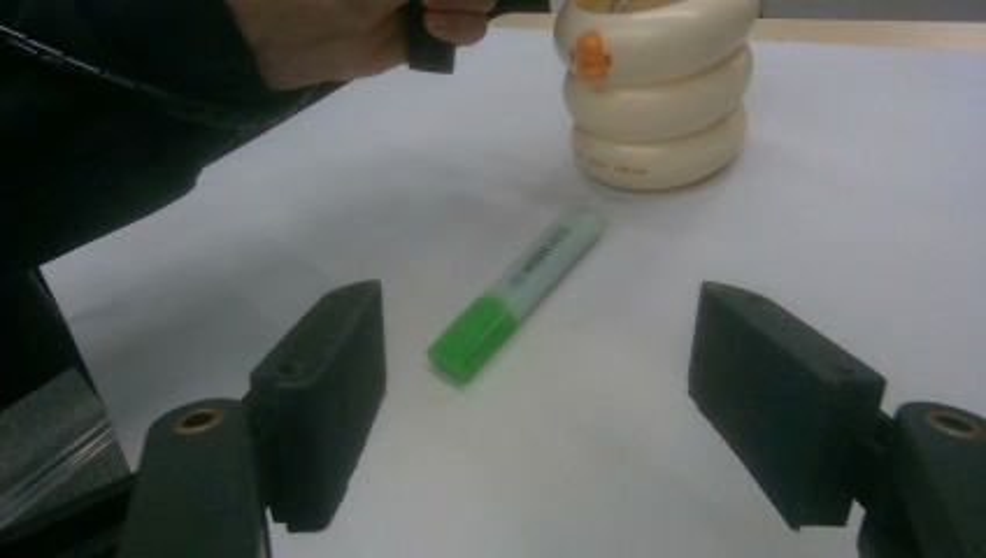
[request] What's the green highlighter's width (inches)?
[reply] My estimate is 0.9 inches.
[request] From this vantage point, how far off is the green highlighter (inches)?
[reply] I'd say 9.6 inches.
